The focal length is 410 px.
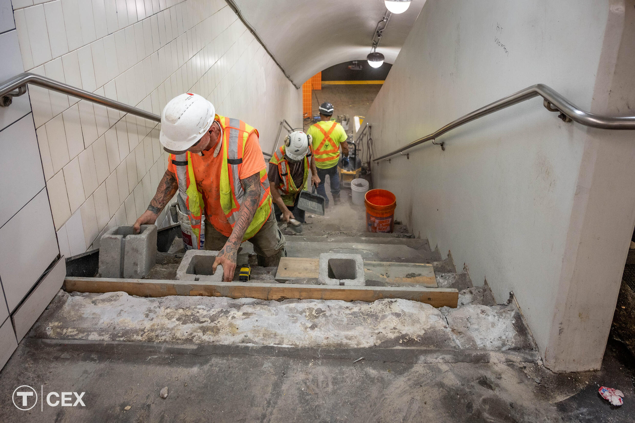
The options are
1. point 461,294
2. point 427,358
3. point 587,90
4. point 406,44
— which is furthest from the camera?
point 406,44

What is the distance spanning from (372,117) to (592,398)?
9.21 metres

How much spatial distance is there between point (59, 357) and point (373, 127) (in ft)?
29.8

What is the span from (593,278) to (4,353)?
8.70 ft

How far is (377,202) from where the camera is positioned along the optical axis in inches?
228

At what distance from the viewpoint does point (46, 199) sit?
82.0 inches

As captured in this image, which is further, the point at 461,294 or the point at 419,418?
the point at 461,294

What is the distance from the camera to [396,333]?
206cm

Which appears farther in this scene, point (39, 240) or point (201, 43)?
point (201, 43)

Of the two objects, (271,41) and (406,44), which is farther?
(271,41)

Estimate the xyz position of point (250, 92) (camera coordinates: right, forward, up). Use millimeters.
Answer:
(-1130, 6871, 2007)

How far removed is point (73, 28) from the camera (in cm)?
221

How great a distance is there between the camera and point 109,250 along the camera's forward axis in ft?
8.25

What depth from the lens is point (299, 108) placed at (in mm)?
15016

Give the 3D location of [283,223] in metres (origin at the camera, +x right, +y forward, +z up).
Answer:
(-0.45, 5.39, -0.16)

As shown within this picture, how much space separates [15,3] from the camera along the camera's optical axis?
5.89 feet

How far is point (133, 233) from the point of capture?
273cm

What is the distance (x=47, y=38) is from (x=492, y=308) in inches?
106

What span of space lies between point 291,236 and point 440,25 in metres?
2.73

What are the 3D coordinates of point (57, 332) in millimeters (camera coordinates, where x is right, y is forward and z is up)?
(-1322, 2062, -615)

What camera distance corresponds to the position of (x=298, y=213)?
595 centimetres

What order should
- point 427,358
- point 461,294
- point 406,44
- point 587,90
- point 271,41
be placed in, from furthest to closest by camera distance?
1. point 271,41
2. point 406,44
3. point 461,294
4. point 427,358
5. point 587,90

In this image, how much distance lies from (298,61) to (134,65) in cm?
865
